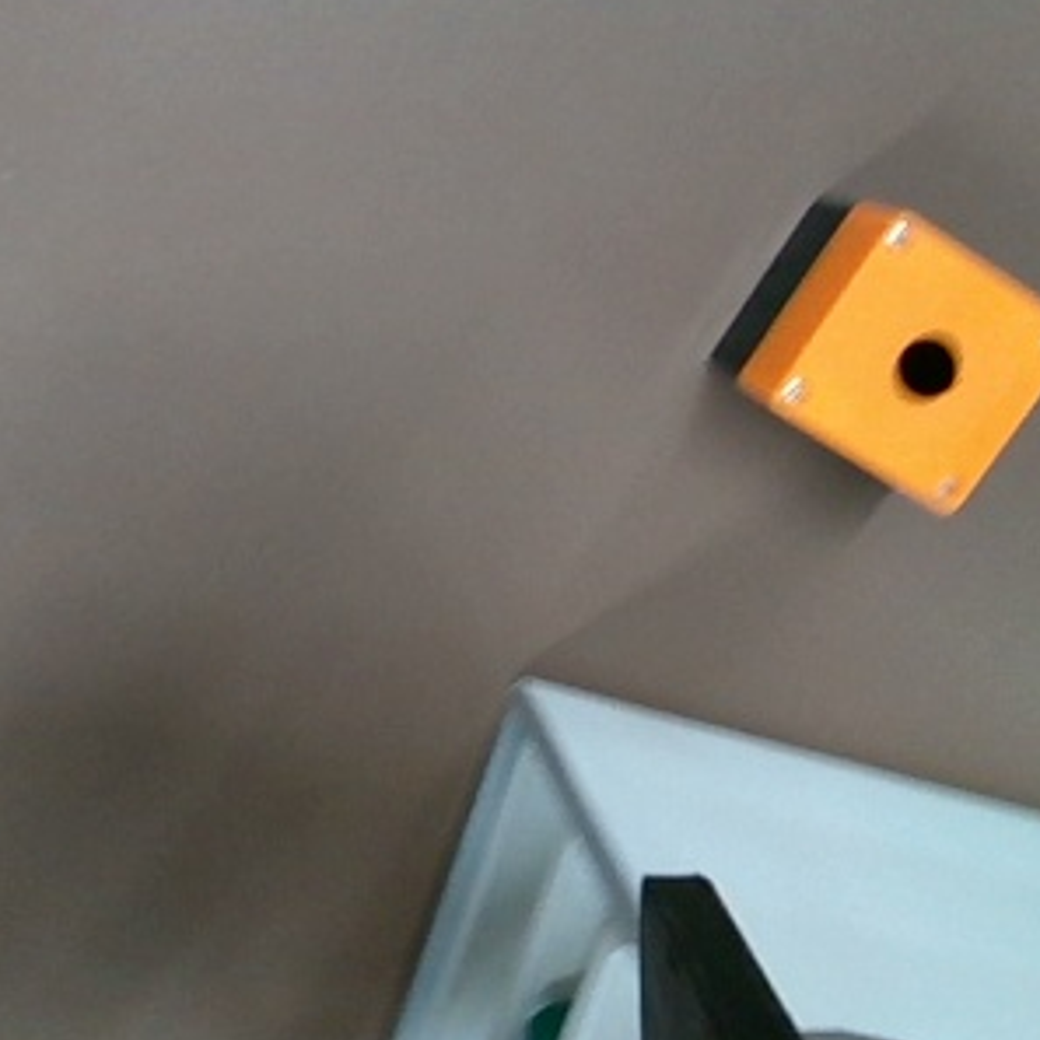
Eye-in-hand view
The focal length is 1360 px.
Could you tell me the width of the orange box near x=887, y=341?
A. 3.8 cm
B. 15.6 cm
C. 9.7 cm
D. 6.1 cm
C.

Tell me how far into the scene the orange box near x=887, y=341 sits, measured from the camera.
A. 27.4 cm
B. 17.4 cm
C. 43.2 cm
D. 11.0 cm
C.

